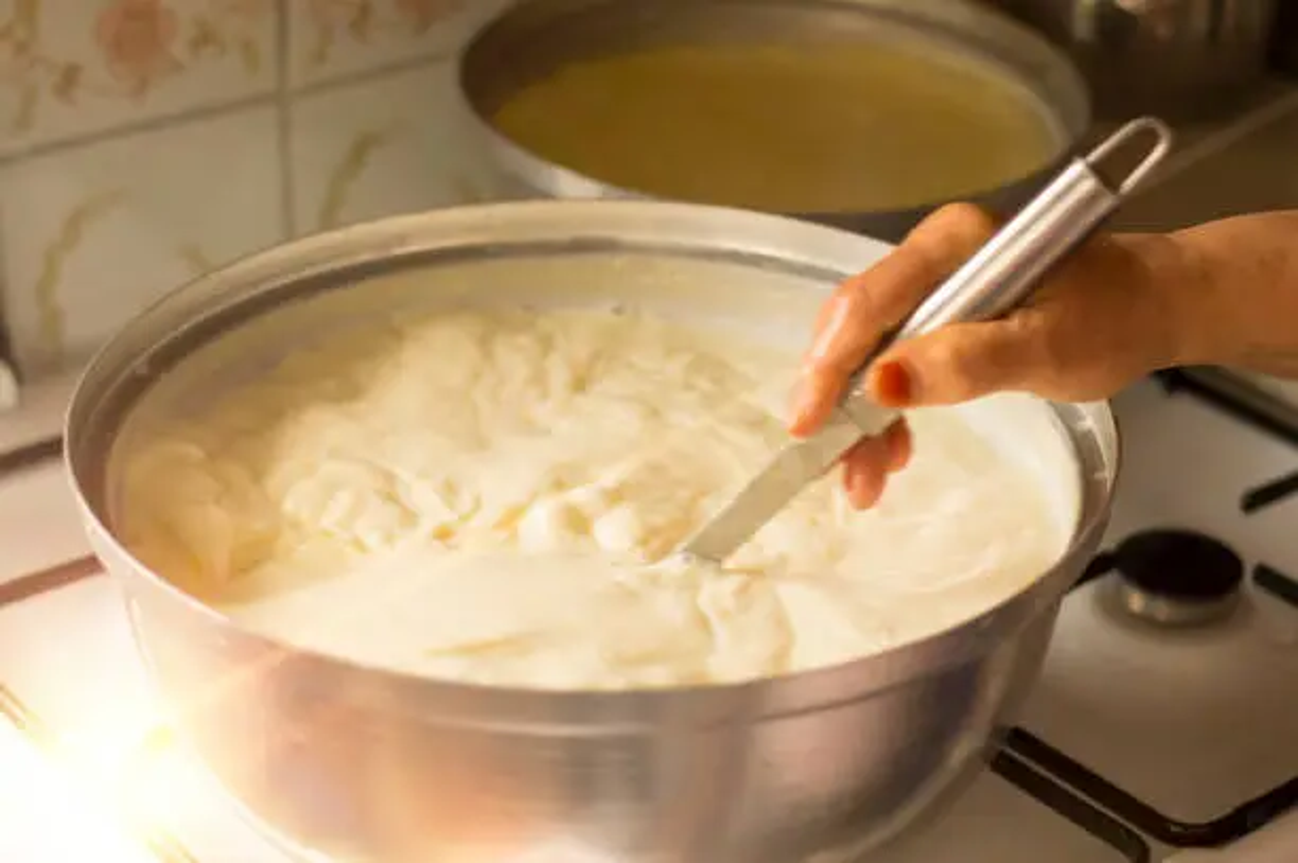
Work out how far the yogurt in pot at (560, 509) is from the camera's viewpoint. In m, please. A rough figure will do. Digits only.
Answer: 0.95
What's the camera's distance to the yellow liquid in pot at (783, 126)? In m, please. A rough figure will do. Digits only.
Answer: 1.26
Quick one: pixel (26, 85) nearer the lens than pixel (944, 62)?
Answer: Yes.
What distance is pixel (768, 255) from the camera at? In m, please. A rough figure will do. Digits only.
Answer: 1.07
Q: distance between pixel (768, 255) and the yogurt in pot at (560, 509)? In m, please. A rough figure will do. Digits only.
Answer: 0.17
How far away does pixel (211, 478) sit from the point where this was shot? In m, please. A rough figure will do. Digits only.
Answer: 0.97
